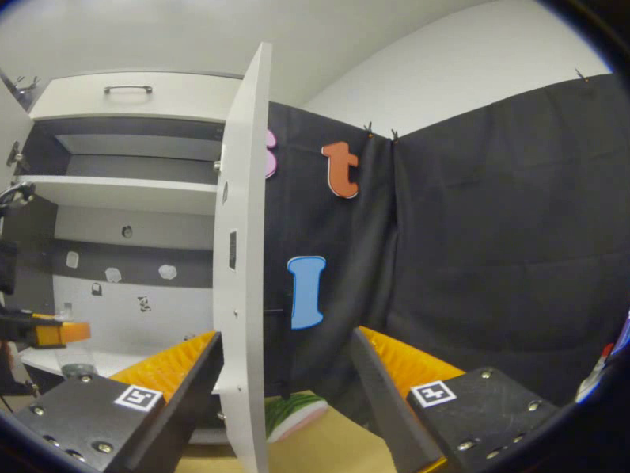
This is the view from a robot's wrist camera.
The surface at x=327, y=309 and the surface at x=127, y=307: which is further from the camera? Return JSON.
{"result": "surface at x=327, y=309"}
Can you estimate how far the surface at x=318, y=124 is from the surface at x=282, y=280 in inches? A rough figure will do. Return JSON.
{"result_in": 30}
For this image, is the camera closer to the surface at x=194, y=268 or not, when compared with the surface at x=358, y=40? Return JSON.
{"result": true}
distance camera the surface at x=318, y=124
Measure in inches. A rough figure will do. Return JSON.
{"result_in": 40}
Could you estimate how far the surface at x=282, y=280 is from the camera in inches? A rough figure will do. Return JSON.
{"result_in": 33}
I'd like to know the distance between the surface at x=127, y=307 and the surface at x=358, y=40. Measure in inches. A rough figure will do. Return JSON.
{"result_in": 102}
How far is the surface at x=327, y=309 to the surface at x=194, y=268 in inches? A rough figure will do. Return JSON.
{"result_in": 20}
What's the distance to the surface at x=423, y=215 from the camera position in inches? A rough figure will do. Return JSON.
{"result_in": 40}
